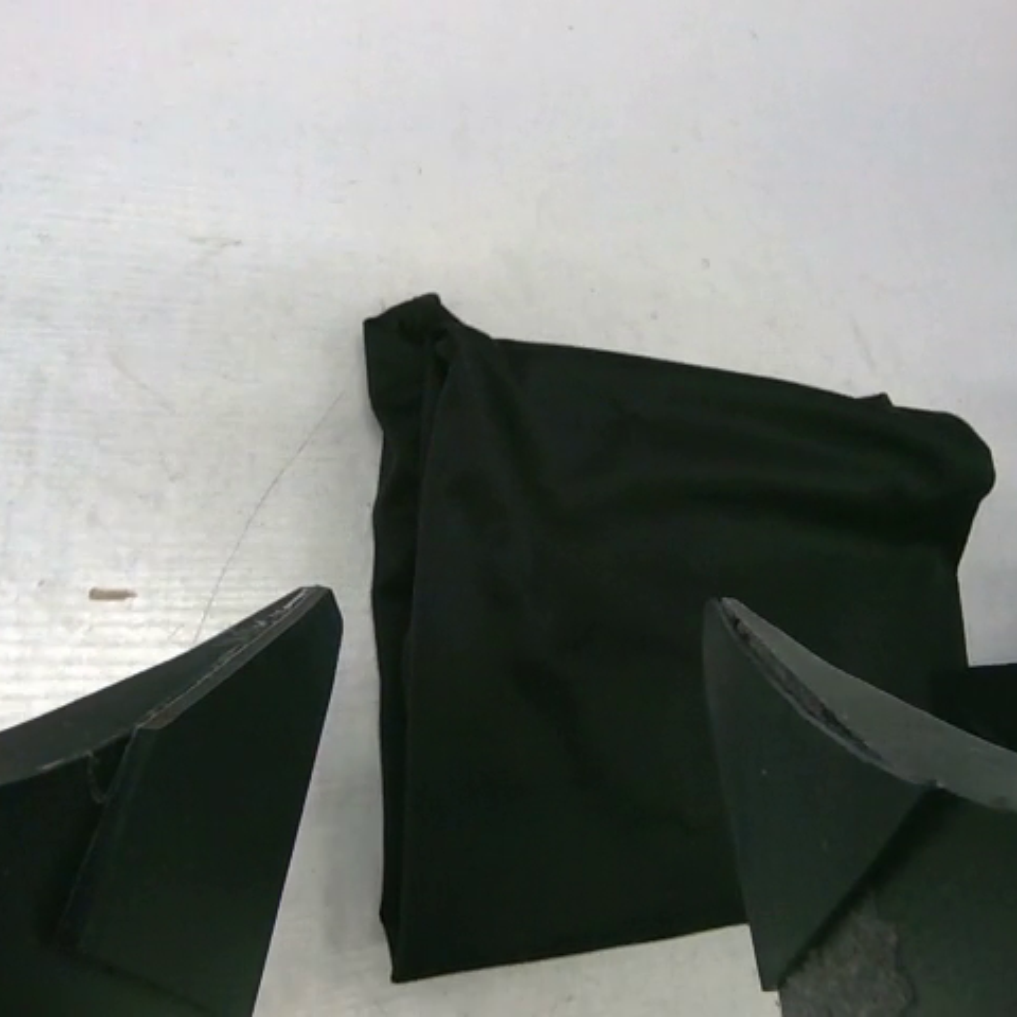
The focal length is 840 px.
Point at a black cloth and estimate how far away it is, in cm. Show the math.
Location: (575, 496)
Endpoints: (677, 366), (694, 931)
Apparent size = √((694 - 677)² + (931 - 366)²) = 565 px
True size ≈ 20.8 cm
Depth = focal length × true size / apparent size = 840 × 20.8 / 565 = 30.9 cm
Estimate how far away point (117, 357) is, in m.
0.26
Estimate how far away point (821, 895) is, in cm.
8.5
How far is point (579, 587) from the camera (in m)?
0.30
